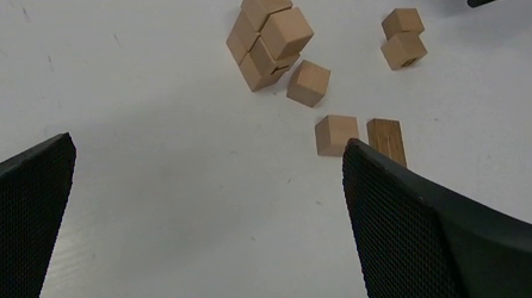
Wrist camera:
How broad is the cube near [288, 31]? 4.0 centimetres
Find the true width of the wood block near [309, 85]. 3.6 centimetres
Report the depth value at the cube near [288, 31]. 39.2 centimetres
